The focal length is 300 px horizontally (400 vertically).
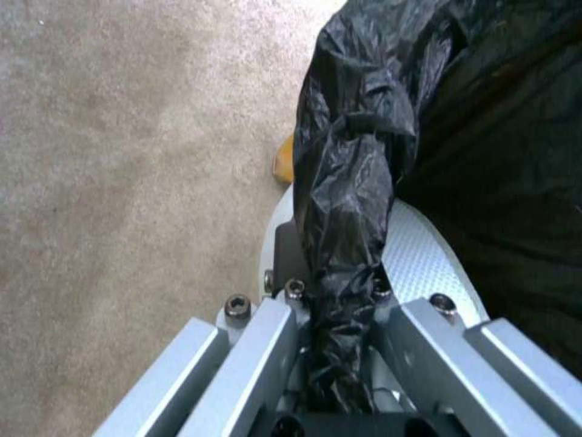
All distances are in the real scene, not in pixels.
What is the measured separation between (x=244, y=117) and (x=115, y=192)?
0.219 meters

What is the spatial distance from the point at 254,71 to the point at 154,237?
0.287 m

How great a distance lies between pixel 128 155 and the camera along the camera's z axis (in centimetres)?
42.3

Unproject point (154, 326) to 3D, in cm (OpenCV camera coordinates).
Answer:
(-17.9, 10.6, 38.8)

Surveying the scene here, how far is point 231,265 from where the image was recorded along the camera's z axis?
0.447 metres

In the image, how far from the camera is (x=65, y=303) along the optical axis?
1.168 ft

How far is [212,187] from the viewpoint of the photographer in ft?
1.517

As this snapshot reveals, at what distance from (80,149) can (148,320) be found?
0.652 ft

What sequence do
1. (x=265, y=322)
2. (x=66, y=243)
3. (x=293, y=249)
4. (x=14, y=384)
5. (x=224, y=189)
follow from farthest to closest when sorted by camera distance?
(x=224, y=189), (x=66, y=243), (x=14, y=384), (x=293, y=249), (x=265, y=322)

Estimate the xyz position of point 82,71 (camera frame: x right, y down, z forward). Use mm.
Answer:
(-300, -159, 423)

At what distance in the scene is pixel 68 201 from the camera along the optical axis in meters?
0.381

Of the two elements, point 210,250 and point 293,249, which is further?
point 210,250

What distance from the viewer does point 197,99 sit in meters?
0.486

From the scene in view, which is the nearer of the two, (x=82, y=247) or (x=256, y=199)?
(x=82, y=247)

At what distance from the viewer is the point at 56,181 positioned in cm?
38.0

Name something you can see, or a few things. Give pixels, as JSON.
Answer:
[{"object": "bunched black bag", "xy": [343, 243]}]

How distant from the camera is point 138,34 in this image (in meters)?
0.470

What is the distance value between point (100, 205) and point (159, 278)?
0.106 meters
